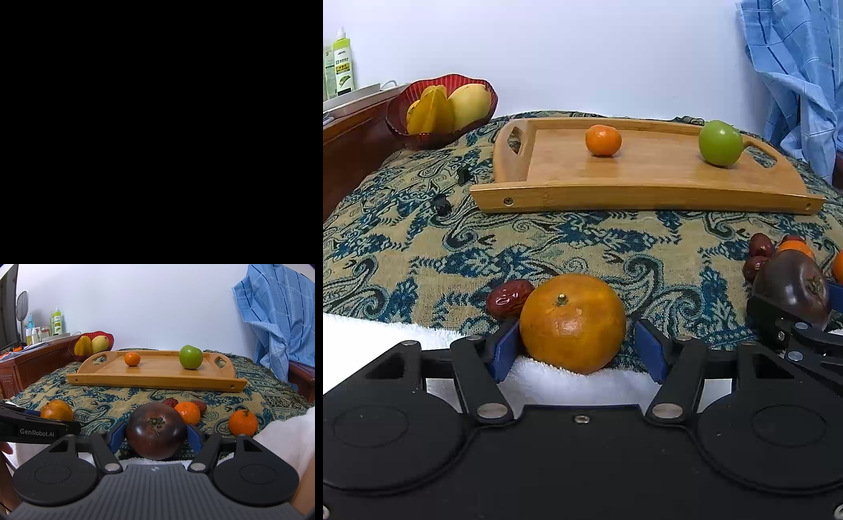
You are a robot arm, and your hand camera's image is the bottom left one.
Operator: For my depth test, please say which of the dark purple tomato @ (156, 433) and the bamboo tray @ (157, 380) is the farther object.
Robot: That would be the bamboo tray.
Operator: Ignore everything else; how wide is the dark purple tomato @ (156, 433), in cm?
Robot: The dark purple tomato @ (156, 433): about 5.3cm.
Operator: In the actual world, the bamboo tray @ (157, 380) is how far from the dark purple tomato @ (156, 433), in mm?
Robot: Close to 160mm.
